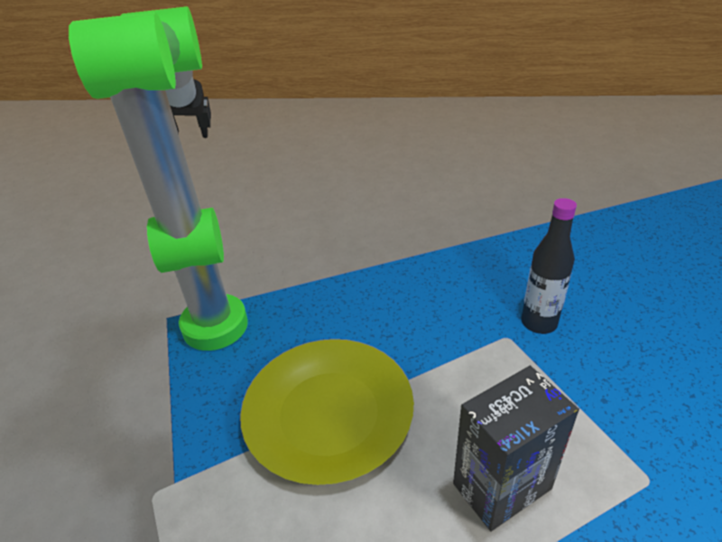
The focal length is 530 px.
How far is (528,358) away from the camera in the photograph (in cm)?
82.2

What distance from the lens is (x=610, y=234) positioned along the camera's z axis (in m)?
1.06

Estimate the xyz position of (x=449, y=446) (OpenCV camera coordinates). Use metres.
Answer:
(0.120, 0.238, 0.712)

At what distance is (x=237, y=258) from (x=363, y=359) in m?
1.68

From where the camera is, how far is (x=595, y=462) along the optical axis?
0.68 metres

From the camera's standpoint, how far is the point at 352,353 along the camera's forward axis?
0.83 m

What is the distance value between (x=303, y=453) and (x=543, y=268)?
435 mm

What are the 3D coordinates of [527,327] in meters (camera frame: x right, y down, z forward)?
(0.275, 0.093, 0.868)

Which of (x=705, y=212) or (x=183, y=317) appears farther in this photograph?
(x=705, y=212)

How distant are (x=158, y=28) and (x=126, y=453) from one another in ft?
4.69

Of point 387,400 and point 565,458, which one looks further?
point 387,400

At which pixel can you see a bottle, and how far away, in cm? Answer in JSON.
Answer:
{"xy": [550, 272], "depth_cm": 77.9}

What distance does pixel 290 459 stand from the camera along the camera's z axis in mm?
699

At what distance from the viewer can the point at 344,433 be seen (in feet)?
2.40

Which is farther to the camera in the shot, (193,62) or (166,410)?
(166,410)

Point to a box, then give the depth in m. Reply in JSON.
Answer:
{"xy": [512, 444], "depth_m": 0.524}

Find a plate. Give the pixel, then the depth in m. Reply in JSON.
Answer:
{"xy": [327, 412], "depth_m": 0.761}

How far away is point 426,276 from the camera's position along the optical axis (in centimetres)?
98.8

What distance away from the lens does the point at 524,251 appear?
1029 millimetres

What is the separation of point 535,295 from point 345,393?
331 mm
